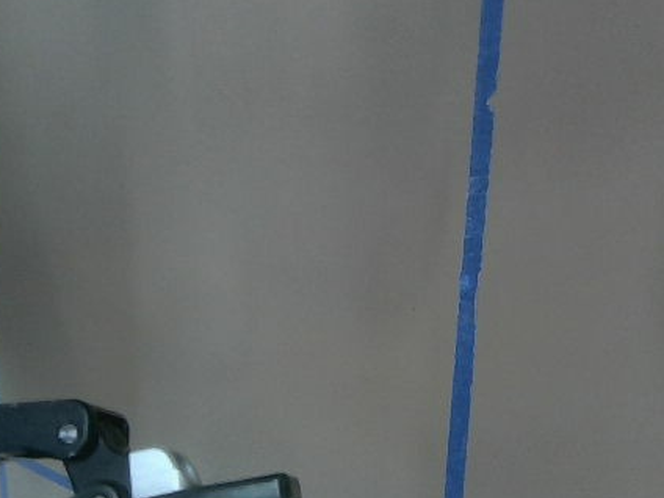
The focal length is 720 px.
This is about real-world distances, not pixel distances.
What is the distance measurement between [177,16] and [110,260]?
0.166 m

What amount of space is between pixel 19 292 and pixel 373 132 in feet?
1.087

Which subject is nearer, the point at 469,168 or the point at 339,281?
the point at 469,168

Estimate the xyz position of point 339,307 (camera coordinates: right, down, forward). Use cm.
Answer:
(0.4, 3.1, 38.0)

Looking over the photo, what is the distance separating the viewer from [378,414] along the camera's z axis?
1.241 ft

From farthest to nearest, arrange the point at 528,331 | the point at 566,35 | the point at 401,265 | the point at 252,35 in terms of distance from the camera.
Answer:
the point at 252,35 → the point at 401,265 → the point at 528,331 → the point at 566,35

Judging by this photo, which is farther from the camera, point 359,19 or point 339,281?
point 339,281

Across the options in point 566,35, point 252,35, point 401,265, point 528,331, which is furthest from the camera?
point 252,35

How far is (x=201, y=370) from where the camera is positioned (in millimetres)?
447

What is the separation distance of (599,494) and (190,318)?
249mm

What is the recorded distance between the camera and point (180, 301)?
44.6cm

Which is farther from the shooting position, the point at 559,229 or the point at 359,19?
the point at 359,19

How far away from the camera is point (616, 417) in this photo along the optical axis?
12.19 inches

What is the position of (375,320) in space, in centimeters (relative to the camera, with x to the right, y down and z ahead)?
(2.2, 3.6, 36.9)

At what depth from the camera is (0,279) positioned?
55.4 centimetres

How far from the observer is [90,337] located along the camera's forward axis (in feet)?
1.653

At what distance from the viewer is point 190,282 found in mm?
439

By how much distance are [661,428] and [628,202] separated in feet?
0.311

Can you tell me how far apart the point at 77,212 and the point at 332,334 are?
212mm

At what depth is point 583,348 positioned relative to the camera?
0.312 metres

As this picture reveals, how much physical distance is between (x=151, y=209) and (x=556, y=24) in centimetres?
26.2

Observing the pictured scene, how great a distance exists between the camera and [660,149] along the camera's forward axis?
28.2 centimetres

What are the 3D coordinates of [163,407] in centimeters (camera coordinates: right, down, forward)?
(-11.1, 10.4, 47.3)
